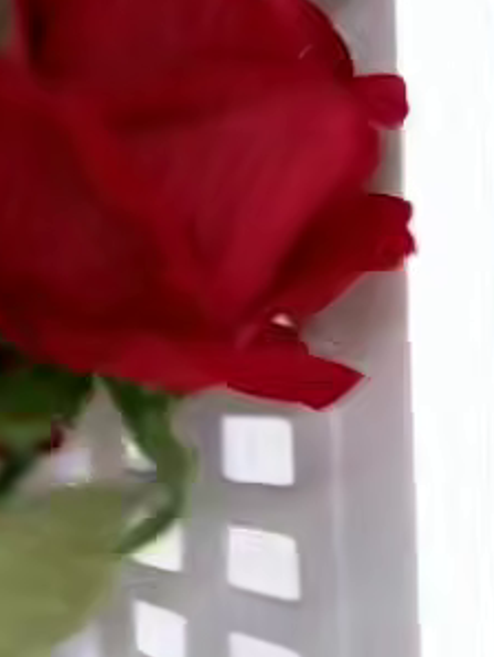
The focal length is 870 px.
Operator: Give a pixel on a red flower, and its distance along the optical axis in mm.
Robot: (135, 195), 110 millimeters
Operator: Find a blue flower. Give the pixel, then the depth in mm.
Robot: This photo doesn't show any blue flower.
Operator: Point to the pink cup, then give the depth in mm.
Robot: I can't tell, because I don't see any pink cup.
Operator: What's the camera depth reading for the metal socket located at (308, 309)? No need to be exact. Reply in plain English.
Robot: No metal socket in view, so I can't say.
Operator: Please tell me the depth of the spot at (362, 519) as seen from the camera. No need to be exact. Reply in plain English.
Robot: Roughly 170 millimeters.
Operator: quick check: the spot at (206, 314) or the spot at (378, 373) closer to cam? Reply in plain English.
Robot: Looks like the spot at (206, 314).
